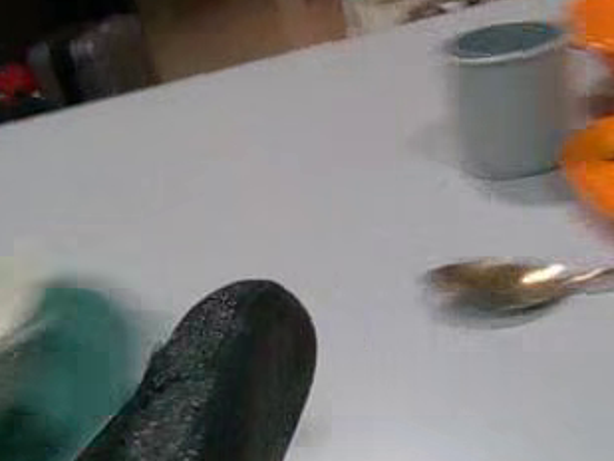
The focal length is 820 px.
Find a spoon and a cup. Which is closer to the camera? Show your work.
Spoon: at (489, 285), depth ≈ 38.8 cm
Cup: at (511, 108), depth ≈ 47.1 cm
Depths: 38.8 < 47.1
Closer to the camera: spoon
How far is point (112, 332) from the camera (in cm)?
36.9
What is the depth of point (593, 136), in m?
0.501
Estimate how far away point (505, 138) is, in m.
0.481
